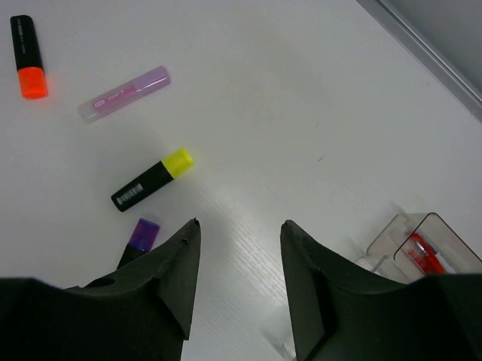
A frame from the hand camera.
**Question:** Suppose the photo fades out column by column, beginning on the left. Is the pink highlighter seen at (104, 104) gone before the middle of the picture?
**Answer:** Yes

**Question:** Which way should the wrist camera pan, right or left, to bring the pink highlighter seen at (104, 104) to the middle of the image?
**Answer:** Left

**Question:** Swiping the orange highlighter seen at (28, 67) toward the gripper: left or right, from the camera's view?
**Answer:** Right

